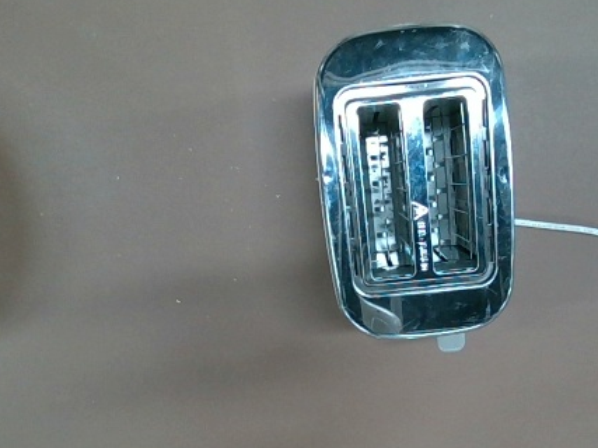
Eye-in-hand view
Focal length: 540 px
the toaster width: 153 mm
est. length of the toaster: 246 mm
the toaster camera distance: 433 mm
